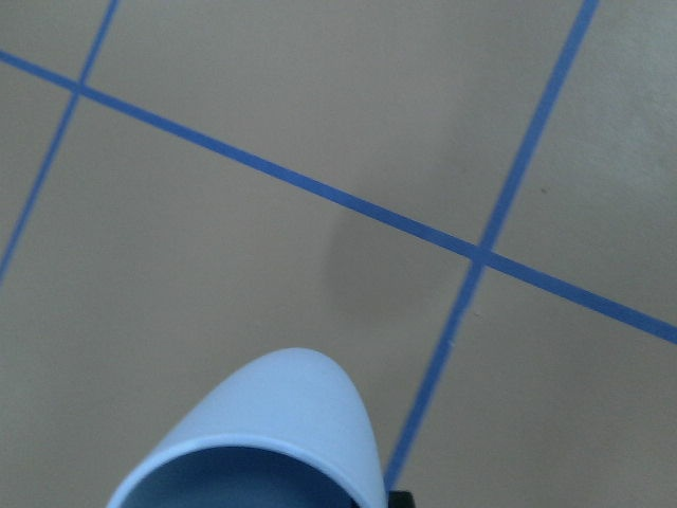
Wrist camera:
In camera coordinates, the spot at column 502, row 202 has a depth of 0.34 metres.
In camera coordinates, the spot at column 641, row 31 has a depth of 0.32 metres.
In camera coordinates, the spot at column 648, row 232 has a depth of 0.31 metres.
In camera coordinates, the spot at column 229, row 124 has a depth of 0.40 metres.
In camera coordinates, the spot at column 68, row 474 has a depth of 0.41 metres.
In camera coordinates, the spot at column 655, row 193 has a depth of 0.31 metres.
